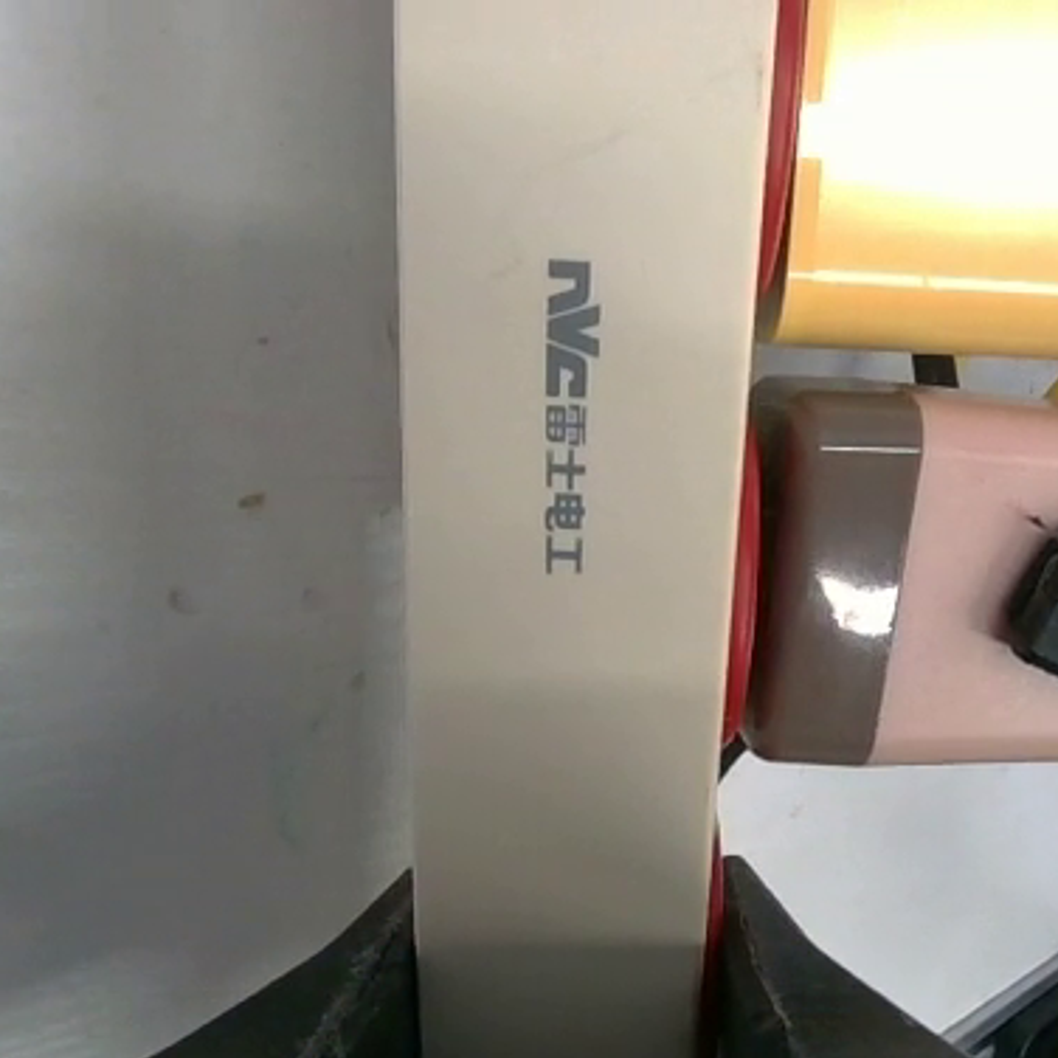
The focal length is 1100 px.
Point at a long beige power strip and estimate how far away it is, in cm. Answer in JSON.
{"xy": [581, 139], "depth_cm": 8.1}
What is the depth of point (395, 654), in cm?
16.5
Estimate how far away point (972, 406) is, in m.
0.11
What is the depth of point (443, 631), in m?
0.09
